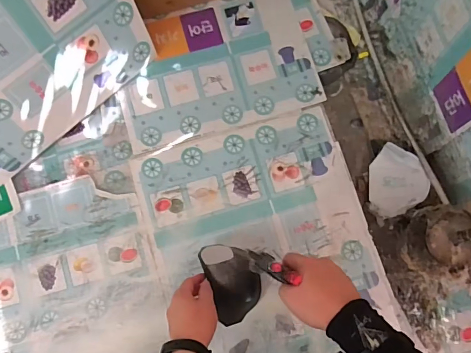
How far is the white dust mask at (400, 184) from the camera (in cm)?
72.7
